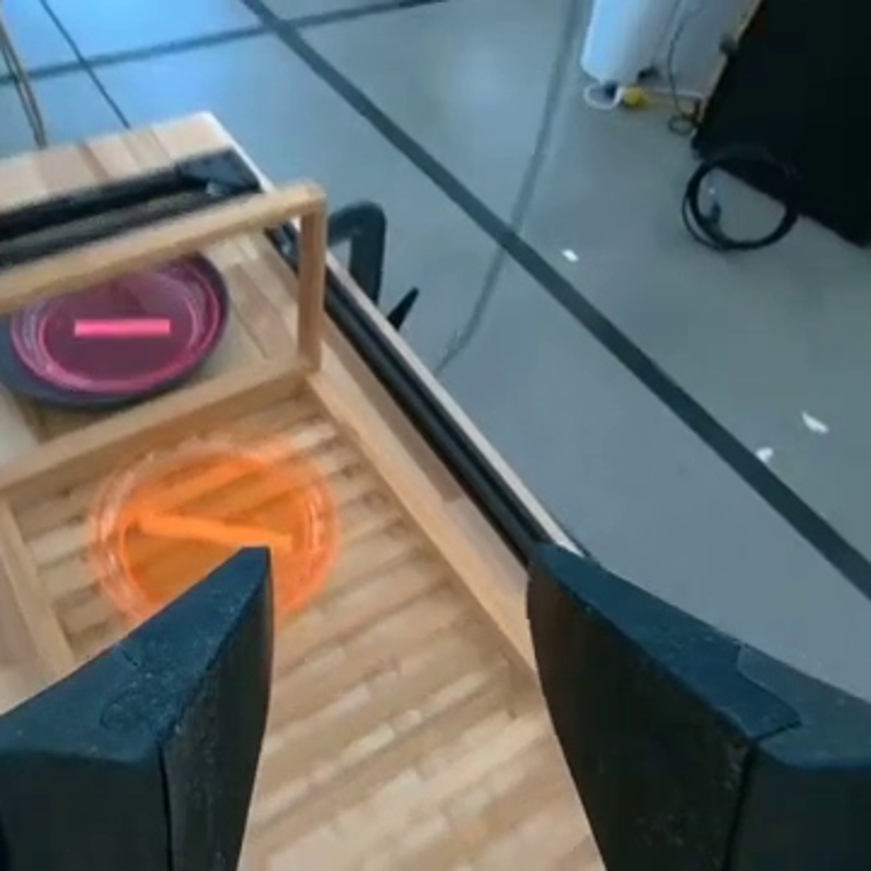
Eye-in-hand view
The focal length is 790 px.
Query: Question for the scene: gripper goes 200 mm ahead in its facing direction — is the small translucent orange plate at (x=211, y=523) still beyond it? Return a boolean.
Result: True
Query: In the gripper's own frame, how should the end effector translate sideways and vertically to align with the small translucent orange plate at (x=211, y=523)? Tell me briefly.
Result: Move 92 mm to the left and 182 mm down.
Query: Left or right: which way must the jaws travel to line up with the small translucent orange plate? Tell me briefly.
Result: I'd say left.
